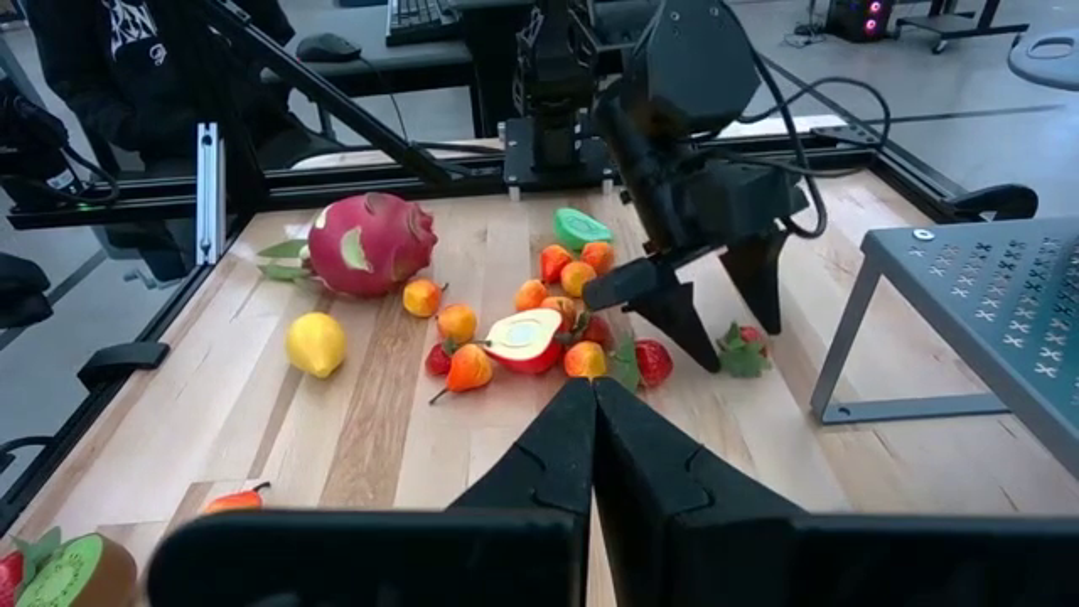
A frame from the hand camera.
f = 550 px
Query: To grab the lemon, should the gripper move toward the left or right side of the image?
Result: Left.
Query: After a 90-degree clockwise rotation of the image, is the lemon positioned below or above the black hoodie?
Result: Below.
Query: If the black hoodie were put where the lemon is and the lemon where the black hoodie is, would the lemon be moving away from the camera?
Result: Yes.
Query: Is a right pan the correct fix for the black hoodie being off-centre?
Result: No.
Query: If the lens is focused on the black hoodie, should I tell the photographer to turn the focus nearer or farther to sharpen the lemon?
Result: Nearer.
